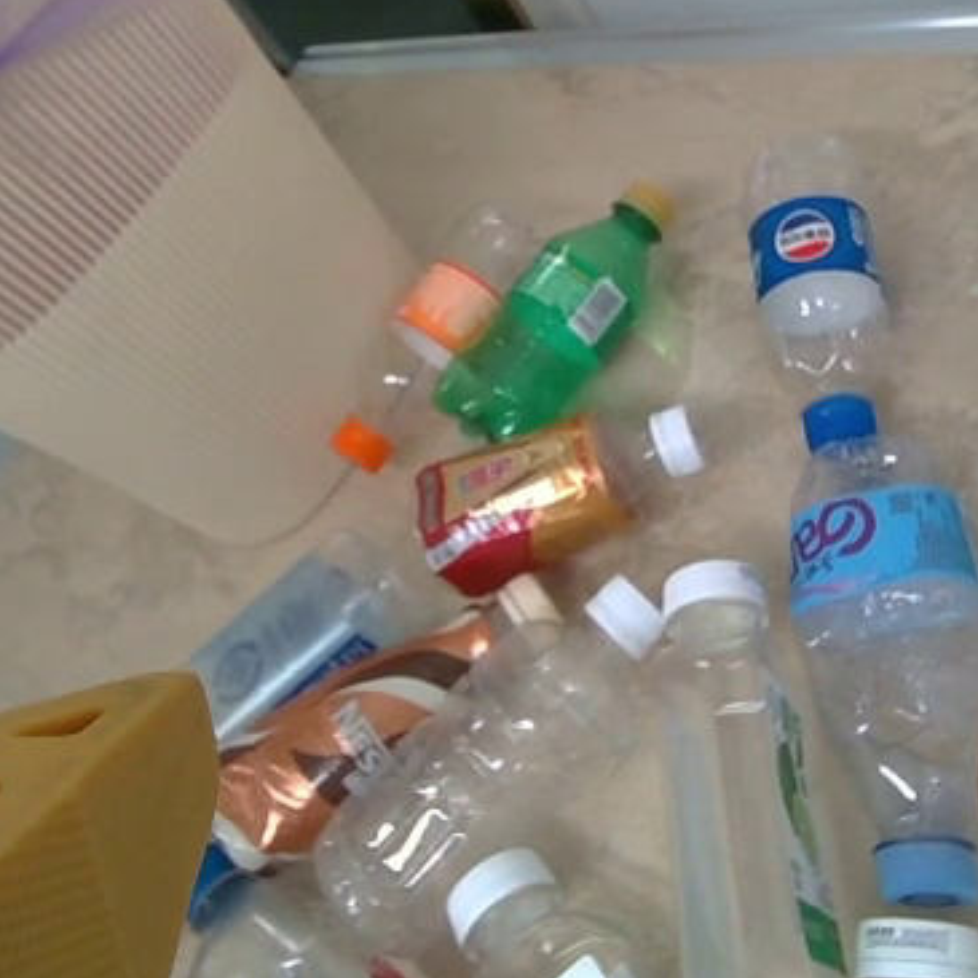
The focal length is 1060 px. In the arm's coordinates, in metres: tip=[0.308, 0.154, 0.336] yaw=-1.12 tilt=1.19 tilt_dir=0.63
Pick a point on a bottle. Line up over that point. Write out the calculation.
Bottle: pixel (762, 931)
Where the gripper would land: below the image
Offset right in the image ≈ -0.064 m
Offset up in the image ≈ 0.032 m
Image right, in the arm's axes = (cos(yaw), sin(yaw)) = (cos(-1.12), sin(-1.12)) = (0.436, -0.900)
Image up, in the arm's axes = (-sin(yaw), cos(yaw)) = (0.900, 0.436)
Move = offset right × image right + offset up × image up = -0.064 × (0.436, -0.900) + 0.032 × (0.900, 0.436) = (0.001, 0.072) m
Target = tip + move = (0.308, 0.154) + (0.001, 0.072) = (0.309, 0.226) m
Distance to move = √(0.001² + 0.072²) = 0.072 m
Lined up before the move (within 0.02 m)? 0.072 ≥ 0.02, so no
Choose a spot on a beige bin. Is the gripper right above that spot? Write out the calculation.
Beige bin: pixel (36, 180)
Where the gripper would land: below the image
Offset right in the image ≈ -0.277 m
Offset up in the image ≈ 0.274 m
Image right, in the arm's axes = (cos(yaw), sin(yaw)) = (cos(-1.12), sin(-1.12)) = (0.436, -0.900)
Image up, in the arm's axes = (-sin(yaw), cos(yaw)) = (0.900, 0.436)
Move = offset right × image right + offset up × image up = -0.277 × (0.436, -0.900) + 0.274 × (0.900, 0.436) = (0.126, 0.369) m
Target = tip + move = (0.308, 0.154) + (0.126, 0.369) = (0.434, 0.523) m
Distance to move = √(0.126² + 0.369²) = 0.390 m
Lined up (within 0.02 m)? 0.390 ≥ 0.02, so no
